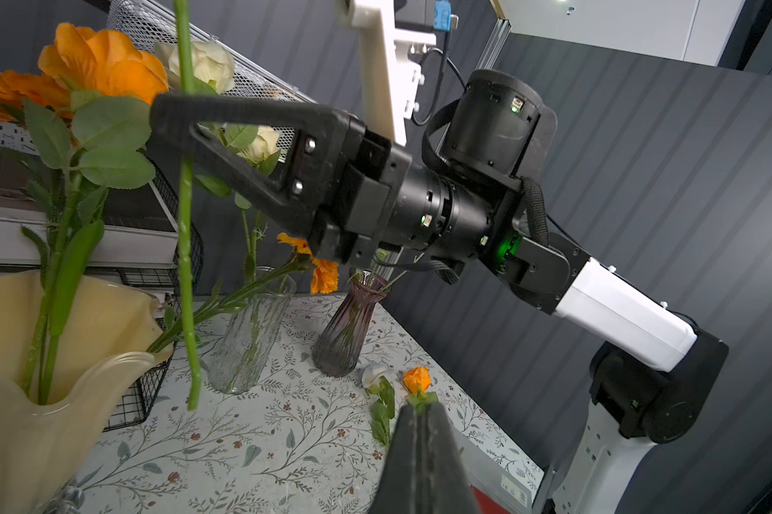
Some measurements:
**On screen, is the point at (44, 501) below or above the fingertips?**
Below

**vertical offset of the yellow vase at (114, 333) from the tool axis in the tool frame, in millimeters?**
Down 102 millimeters

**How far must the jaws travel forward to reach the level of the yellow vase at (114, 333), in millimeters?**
153 millimeters

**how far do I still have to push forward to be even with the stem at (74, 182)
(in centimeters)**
17.2 centimeters

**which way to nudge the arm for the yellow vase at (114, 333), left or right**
Left

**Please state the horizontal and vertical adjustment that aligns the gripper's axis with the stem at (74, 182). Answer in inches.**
Left 10.9 inches, up 1.1 inches

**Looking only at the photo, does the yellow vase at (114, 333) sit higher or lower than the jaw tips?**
Higher

